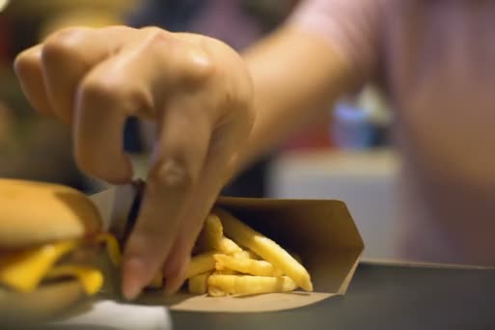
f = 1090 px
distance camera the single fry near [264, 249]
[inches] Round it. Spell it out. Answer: Twenty-one inches.
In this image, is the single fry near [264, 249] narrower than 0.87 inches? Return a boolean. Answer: True
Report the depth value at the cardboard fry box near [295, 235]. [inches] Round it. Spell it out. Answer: Twenty-two inches.
